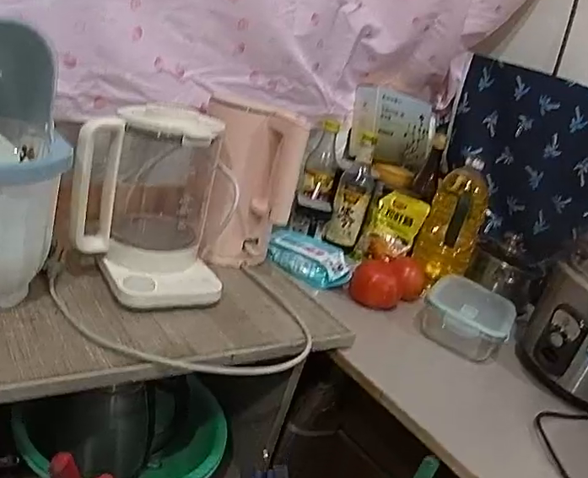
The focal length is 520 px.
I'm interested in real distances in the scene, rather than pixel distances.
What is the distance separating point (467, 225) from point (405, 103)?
0.394 metres

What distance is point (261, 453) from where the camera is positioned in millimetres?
811

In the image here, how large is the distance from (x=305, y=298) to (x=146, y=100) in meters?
0.403

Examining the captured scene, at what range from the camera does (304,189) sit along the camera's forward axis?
1.070 meters

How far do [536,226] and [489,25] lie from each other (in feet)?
1.627

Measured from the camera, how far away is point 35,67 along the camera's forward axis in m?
0.547

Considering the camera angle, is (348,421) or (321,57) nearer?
(348,421)

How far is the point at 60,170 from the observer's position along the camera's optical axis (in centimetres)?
50.0

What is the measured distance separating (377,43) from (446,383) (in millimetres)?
727

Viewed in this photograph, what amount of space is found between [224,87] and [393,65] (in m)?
0.434

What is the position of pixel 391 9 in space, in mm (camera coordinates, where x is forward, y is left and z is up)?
(1022, -208, 496)

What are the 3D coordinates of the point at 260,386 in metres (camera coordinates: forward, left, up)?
(0.787, 0.052, -0.229)

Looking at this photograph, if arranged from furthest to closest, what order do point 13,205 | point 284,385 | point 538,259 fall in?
point 538,259 → point 284,385 → point 13,205

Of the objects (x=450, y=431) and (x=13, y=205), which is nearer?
(x=13, y=205)

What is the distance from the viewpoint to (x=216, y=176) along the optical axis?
73.3cm

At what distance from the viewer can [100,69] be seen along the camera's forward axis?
722mm

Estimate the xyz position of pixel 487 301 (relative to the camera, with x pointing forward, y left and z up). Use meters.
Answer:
(0.851, -0.334, -0.098)

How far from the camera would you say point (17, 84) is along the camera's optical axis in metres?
0.562

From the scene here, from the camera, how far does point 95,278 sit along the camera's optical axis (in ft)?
2.115

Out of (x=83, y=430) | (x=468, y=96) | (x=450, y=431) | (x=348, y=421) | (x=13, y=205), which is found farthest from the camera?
(x=468, y=96)

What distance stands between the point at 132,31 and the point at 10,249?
0.410 metres

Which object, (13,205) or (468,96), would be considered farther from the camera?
(468,96)

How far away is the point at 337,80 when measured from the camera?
1064mm
